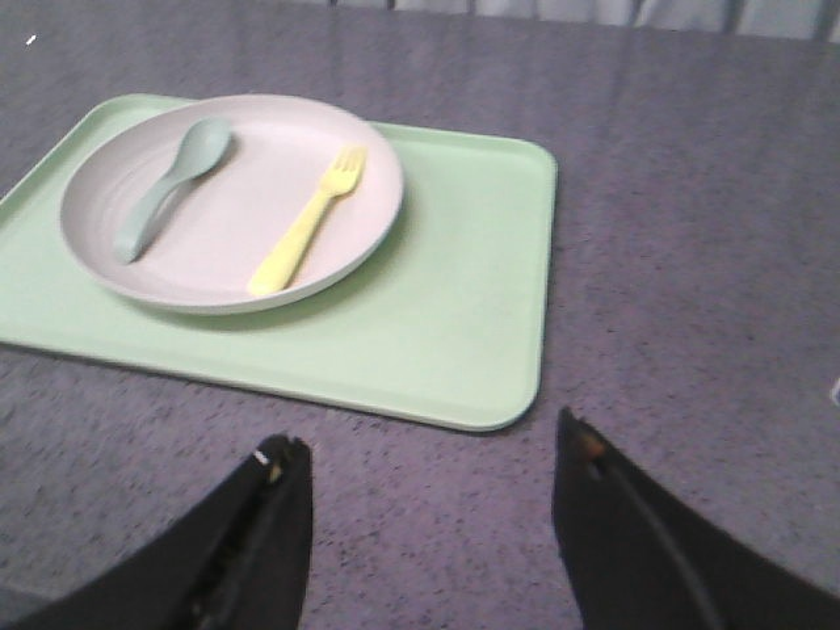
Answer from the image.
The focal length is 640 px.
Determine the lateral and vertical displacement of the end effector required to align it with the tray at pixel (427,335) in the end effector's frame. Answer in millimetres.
2 millimetres right, 85 millimetres down
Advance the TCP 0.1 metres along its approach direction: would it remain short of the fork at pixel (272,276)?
yes
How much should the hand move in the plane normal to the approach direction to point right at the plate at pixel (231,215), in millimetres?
136 millimetres left, 34 millimetres down
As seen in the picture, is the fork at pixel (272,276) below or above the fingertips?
above
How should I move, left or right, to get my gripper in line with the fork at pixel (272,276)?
left
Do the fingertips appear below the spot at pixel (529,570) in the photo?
no
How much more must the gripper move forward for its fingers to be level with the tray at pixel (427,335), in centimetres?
about 25.7 centimetres
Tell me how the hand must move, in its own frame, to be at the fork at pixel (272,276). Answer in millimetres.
94 millimetres left, 56 millimetres down, 281 millimetres forward
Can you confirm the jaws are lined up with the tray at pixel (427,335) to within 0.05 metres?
no
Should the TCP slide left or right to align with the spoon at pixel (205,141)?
left
